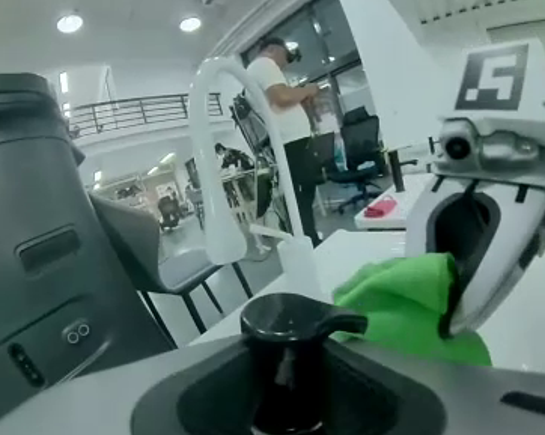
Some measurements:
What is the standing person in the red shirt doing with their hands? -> The shirt is white; hands are raised in front.
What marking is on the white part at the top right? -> It has a black-and-white square marker, like a blocky code.
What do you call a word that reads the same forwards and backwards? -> A word that reads the same in both directions is called a palindrome.
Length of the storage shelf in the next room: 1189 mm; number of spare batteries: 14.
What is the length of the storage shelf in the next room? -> The storage shelf in the next room is 1189 mm long.
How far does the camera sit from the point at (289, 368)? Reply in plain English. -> Roughly 83 mm from the viewpoint.
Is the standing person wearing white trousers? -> No, the person's trousers are dark.
